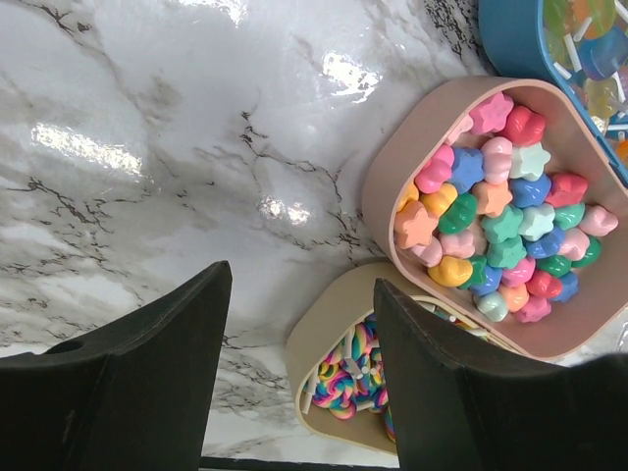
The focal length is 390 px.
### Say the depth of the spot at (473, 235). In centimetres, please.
The distance from the camera to the spot at (473, 235) comes out to 22.6 centimeters.

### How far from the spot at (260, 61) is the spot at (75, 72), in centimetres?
From the spot at (75, 72) to the spot at (260, 61) it is 7.1 centimeters.

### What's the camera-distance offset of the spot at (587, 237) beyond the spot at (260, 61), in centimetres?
From the camera, the spot at (587, 237) is more distant than the spot at (260, 61) by 7.6 centimeters.

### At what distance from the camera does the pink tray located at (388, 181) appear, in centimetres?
In camera coordinates, the pink tray located at (388, 181) has a depth of 16.9 centimeters.

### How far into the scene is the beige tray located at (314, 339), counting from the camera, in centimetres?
The depth of the beige tray located at (314, 339) is 19.9 centimeters.

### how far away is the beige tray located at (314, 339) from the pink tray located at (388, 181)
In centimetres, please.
The 3D distance between the pink tray located at (388, 181) and the beige tray located at (314, 339) comes to 8.9 centimeters.

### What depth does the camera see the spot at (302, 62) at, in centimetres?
Measured from the camera, the spot at (302, 62) is 16.6 centimeters away.

